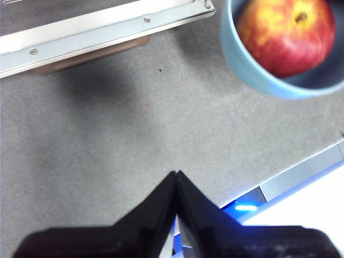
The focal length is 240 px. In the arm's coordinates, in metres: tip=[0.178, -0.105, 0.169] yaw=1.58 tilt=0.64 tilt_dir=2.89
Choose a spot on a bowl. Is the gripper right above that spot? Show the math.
Bowl: at (258, 78)
Going straight down, the gripper lands at: (150, 192)
Error right in the picture ≈ 0.091 m
Error up in the picture ≈ 0.102 m
Picture right, in the arm's axes = (cos(yaw), sin(yaw)) = (cos(1.58), sin(1.58)) = (-0.009, 1.000)
Picture up, in the arm's axes = (-sin(yaw), cos(yaw)) = (-1.000, -0.009)
Move = error right × picture right + error up × picture up = 0.091 × (-0.009, 1.000) + 0.102 × (-1.000, -0.009) = (-0.103, 0.090) m
Target = tip + move = (0.178, -0.105) + (-0.103, 0.090) = (0.075, -0.015) m
Distance to move = √((-0.103)² + 0.090²) = 0.137 m
Lined up (within 0.02 m)? 0.137 ≥ 0.02, so no
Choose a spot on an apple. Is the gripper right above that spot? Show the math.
Apple: at (287, 35)
Going straight down, the gripper lands at: (150, 192)
Error right in the picture ≈ 0.112 m
Error up in the picture ≈ 0.137 m
Picture right, in the arm's axes = (cos(yaw), sin(yaw)) = (cos(1.58), sin(1.58)) = (-0.009, 1.000)
Picture up, in the arm's axes = (-sin(yaw), cos(yaw)) = (-1.000, -0.009)
Move = error right × picture right + error up × picture up = 0.112 × (-0.009, 1.000) + 0.137 × (-1.000, -0.009) = (-0.138, 0.111) m
Target = tip + move = (0.178, -0.105) + (-0.138, 0.111) = (0.040, 0.006) m
Distance to move = √((-0.138)² + 0.111²) = 0.177 m
Lined up (within 0.02 m)? 0.177 ≥ 0.02, so no
